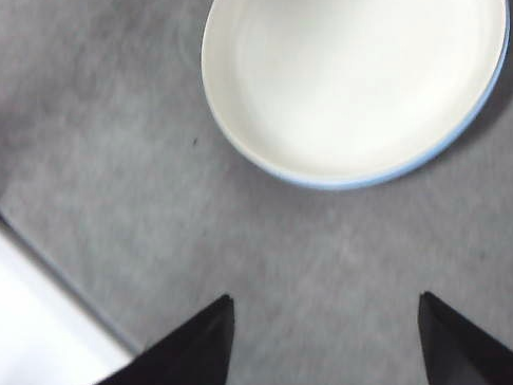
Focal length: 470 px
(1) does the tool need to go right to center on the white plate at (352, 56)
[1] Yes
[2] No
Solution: [1] Yes
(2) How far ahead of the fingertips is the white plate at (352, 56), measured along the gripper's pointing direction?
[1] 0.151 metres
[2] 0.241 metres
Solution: [2] 0.241 metres
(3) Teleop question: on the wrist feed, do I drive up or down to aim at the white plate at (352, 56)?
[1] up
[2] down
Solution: [1] up
